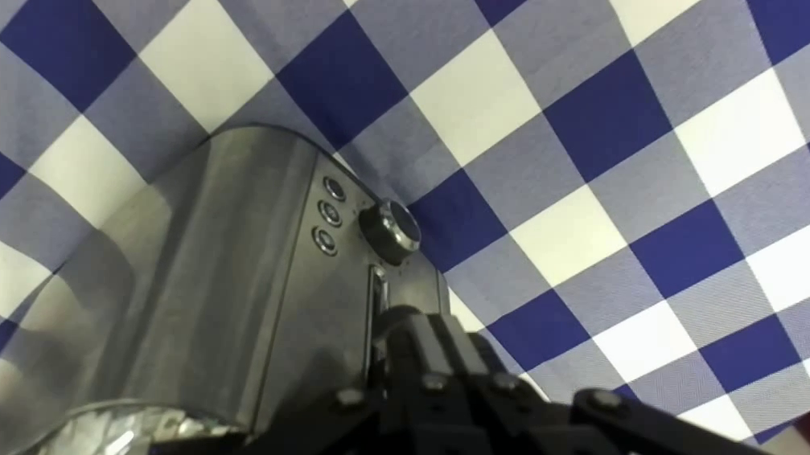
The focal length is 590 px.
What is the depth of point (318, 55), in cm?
24.6
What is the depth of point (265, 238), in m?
0.19
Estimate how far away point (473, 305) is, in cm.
31.3
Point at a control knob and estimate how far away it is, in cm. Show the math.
Location: (399, 230)
Opposite edges: (374, 205), (408, 256)
Apparent size = √((408 - 374)² + (256 - 205)²) = 61 px
Physical size ≈ 2.5 cm
Distance = focal length · physical size / apparent size = 590 · 2.5 / 61 = 24.2 cm
